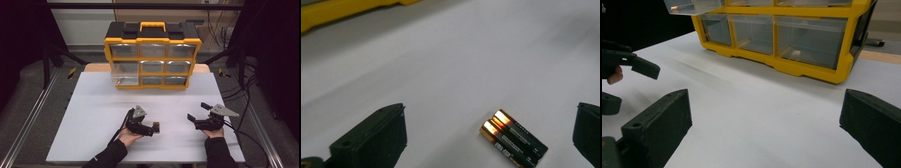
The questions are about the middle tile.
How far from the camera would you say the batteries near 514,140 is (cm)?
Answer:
14.2 cm
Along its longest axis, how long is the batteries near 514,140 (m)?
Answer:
0.050 m
